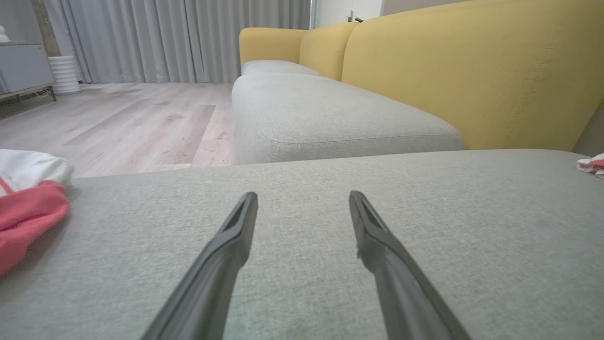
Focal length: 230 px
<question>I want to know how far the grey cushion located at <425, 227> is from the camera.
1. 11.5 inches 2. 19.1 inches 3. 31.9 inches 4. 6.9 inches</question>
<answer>4. 6.9 inches</answer>
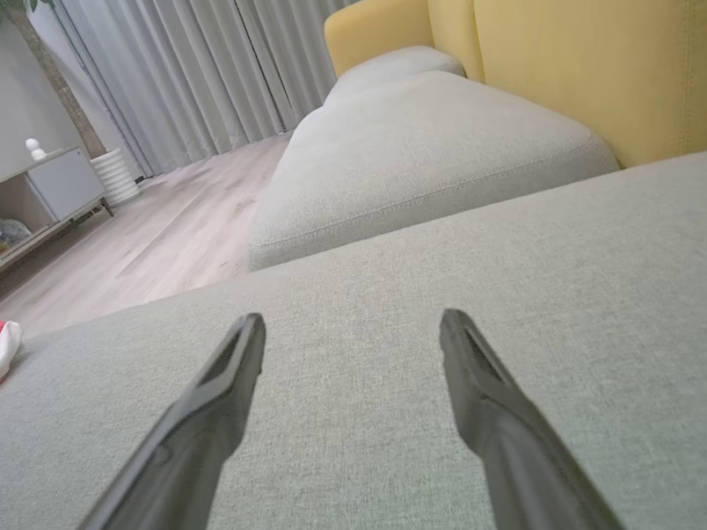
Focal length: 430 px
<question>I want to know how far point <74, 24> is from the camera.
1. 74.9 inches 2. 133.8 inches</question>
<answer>2. 133.8 inches</answer>
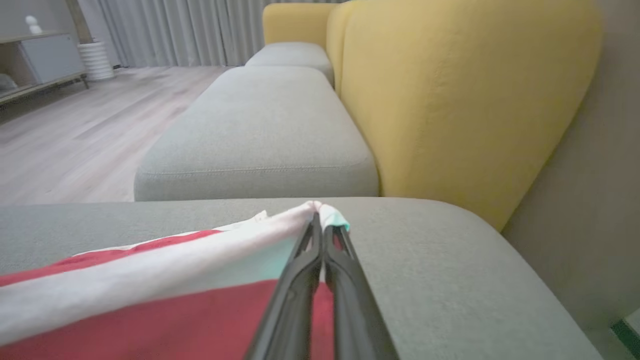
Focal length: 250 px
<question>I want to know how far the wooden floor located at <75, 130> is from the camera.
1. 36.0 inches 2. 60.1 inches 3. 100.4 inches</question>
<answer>2. 60.1 inches</answer>
